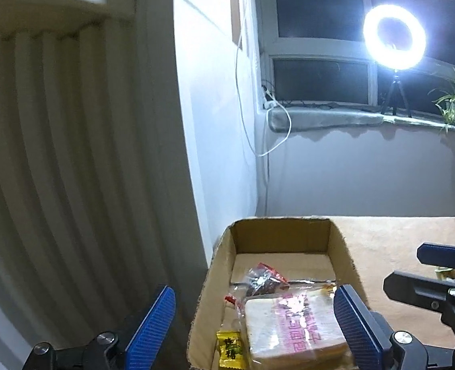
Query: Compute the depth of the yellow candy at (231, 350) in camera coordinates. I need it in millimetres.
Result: 211
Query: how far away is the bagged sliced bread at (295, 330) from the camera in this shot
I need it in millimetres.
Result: 201
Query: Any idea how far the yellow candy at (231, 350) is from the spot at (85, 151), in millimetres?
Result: 270
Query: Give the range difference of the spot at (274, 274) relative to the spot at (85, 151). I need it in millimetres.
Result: 64
